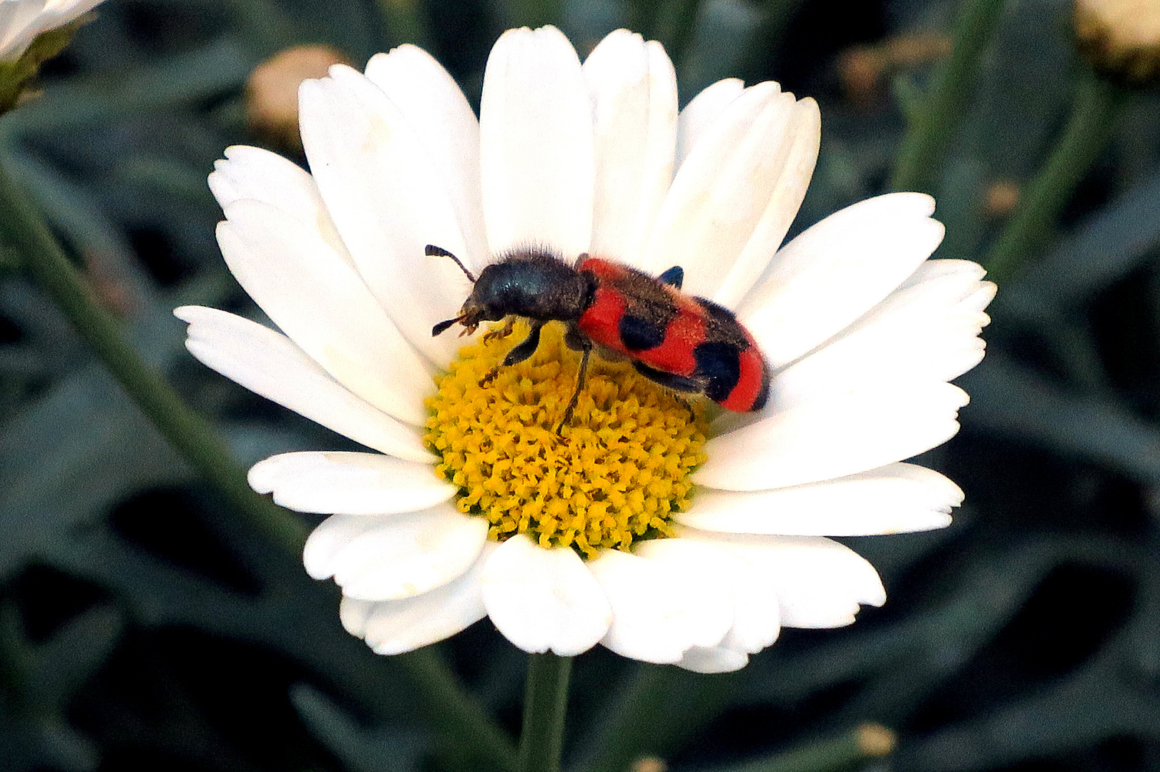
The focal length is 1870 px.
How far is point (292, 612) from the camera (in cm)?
10.4
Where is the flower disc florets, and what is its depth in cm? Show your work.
Position in the image: (568, 466)
Edges: (427, 406), (689, 482)
Size in the image = √((689 - 427)² + (482 - 406)²) = 273 px
True size ≈ 1.2 cm
Depth = focal length · true size / size in the image = 1870 · 1.2 / 273 = 8.2 cm
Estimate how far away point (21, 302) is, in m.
0.116
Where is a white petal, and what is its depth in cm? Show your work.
Position in the image: (385, 204)
Edges: (332, 67), (450, 357)
Size in the image = √((450 - 332)² + (357 - 67)²) = 313 px
True size ≈ 1.3 cm
Depth = focal length · true size / size in the image = 1870 · 1.3 / 313 = 7.8 cm
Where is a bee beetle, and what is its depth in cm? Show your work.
Position in the image: (617, 324)
Edges: (427, 254), (768, 370)
Size in the image = √((768 - 427)² + (370 - 254)²) = 360 px
True size ≈ 1.5 cm
Depth = focal length · true size / size in the image = 1870 · 1.5 / 360 = 7.8 cm
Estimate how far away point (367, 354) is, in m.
0.079
